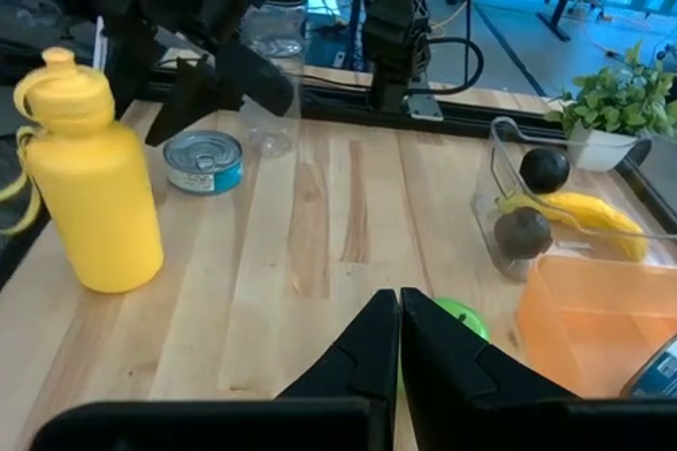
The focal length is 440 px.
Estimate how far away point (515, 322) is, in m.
0.424
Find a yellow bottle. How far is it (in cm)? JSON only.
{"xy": [81, 156], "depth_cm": 29.3}
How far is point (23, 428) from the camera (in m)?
0.289
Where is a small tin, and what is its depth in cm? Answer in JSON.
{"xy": [200, 152], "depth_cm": 48.9}
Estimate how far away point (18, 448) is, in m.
0.280
